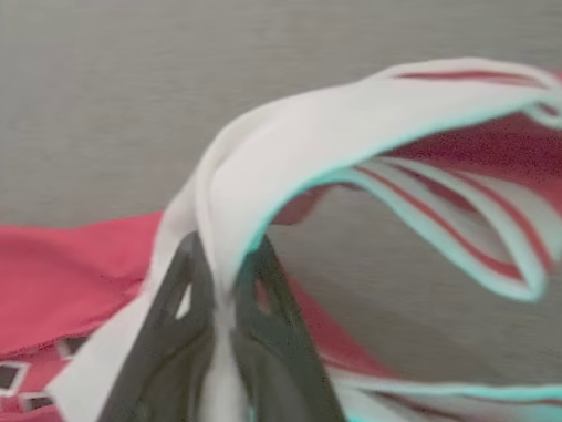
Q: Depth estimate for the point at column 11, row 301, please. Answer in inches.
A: Roughly 10.3 inches from the viewpoint.
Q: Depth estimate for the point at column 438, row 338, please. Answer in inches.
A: Roughly 9.2 inches from the viewpoint.
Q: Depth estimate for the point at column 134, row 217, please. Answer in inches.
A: Roughly 10.4 inches from the viewpoint.
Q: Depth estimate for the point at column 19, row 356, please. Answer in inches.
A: Roughly 9.8 inches from the viewpoint.
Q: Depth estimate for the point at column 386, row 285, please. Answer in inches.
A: Roughly 9.6 inches from the viewpoint.
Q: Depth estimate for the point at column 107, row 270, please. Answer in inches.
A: Roughly 9.8 inches from the viewpoint.
